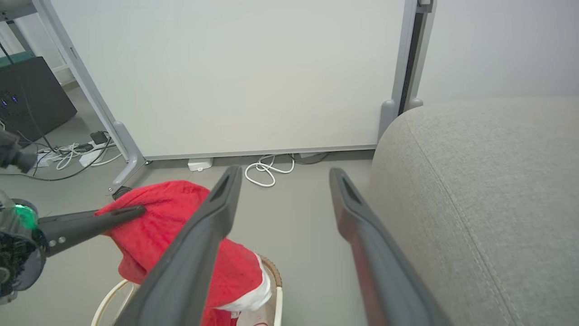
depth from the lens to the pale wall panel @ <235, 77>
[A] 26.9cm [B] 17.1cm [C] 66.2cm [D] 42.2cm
C
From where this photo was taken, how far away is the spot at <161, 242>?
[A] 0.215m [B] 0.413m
A
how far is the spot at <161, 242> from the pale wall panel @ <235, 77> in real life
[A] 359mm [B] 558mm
B
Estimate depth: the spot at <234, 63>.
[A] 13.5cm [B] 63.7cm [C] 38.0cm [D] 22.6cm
B
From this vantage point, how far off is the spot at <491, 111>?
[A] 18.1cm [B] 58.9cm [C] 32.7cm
C
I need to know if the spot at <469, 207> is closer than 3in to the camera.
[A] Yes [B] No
B
